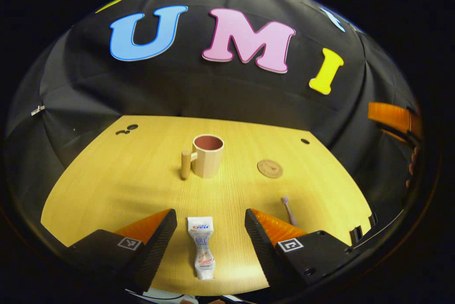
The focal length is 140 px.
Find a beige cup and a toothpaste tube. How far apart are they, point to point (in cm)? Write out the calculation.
Beige cup: pixel (208, 145), depth ≈ 37.0 cm
Toothpaste tube: pixel (200, 224), depth ≈ 23.7 cm
Difference in the image plane ≈ 18.0 cm
Depth difference = 37.0 − 23.7 = 13.3 cm
Distance = √(difference in the image plane² + depth difference²) = √(18.0² + 13.3²) = 22.4 cm
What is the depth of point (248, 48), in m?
0.372
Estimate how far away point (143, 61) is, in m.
0.396
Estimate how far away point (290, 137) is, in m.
0.620
